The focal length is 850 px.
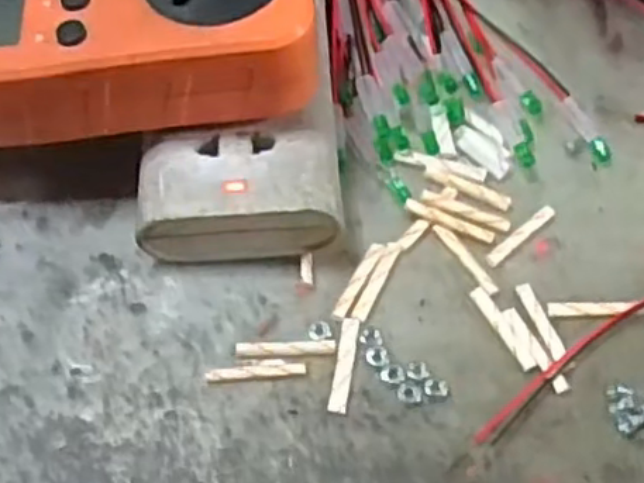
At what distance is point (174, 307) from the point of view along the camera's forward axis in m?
0.265

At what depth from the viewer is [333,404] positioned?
0.819 ft

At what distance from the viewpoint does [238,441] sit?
0.242 m

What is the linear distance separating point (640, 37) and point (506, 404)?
0.541 ft

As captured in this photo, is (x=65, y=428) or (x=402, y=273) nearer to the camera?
(x=65, y=428)

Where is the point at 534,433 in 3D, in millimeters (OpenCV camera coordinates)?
(62, 56, 250)

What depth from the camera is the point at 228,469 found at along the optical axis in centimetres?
23.7

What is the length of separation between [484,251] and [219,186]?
0.292 ft

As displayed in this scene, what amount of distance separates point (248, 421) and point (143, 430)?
31 mm

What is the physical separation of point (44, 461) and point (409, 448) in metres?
0.106

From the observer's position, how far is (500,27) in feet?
1.108

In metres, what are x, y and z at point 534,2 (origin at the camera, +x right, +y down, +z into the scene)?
(0.082, -0.092, 0.348)

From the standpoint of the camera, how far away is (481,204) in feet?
0.951

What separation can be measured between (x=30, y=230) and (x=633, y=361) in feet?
0.647

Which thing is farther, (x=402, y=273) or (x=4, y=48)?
(x=402, y=273)

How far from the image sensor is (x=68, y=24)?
243mm

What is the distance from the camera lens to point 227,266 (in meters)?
0.273

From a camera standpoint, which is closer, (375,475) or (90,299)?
(375,475)

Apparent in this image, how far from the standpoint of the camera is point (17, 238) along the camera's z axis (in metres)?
0.277

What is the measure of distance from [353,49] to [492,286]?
0.346ft

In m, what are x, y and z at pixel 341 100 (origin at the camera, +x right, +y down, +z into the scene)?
(0.006, -0.049, 0.304)
